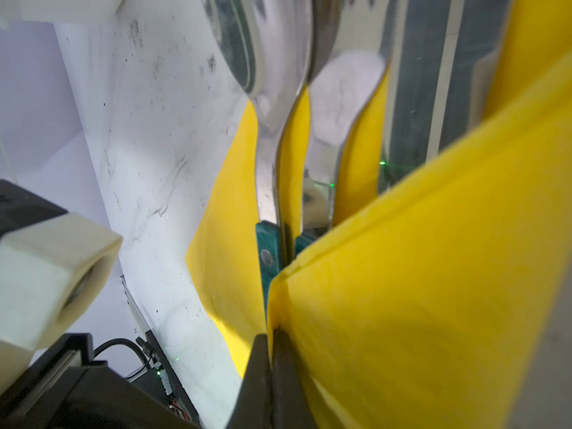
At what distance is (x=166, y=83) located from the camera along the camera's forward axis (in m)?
0.136

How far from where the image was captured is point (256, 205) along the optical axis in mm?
104

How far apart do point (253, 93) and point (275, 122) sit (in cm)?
1.2

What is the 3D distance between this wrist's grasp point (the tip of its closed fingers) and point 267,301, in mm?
15

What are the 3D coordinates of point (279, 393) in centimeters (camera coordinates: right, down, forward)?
(-0.2, 4.5, 6.6)

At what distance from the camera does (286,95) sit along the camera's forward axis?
0.071 metres

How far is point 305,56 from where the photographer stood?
6.3 centimetres

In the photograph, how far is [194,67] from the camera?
11.2cm

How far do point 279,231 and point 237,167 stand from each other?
0.120 ft

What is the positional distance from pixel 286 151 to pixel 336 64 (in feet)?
0.092

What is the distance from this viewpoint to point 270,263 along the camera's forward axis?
3.64 inches

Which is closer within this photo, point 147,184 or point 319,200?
point 319,200

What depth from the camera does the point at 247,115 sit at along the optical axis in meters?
0.093

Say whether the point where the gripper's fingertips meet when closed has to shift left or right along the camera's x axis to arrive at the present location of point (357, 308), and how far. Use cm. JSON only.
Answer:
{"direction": "right", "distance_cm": 2.8}

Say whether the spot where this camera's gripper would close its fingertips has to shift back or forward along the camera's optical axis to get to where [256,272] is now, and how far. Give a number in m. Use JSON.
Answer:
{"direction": "forward", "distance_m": 0.022}

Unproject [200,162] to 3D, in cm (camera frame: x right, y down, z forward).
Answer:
(-4.9, -2.8, 13.3)

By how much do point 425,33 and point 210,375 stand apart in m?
0.276

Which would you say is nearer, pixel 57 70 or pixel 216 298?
pixel 216 298

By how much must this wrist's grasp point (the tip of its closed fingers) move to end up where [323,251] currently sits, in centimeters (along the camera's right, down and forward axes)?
(1.9, -3.7, -2.1)

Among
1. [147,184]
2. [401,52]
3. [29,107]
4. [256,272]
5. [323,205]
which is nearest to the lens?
[401,52]

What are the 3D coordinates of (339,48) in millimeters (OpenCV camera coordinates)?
(13, -40, 61)

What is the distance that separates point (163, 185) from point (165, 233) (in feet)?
0.167

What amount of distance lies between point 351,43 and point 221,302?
0.470ft

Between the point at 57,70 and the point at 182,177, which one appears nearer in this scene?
the point at 182,177

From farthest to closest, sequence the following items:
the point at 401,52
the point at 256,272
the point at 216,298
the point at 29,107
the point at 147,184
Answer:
1. the point at 29,107
2. the point at 147,184
3. the point at 216,298
4. the point at 256,272
5. the point at 401,52

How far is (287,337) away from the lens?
0.089m

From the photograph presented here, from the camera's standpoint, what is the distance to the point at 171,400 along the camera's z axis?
375mm
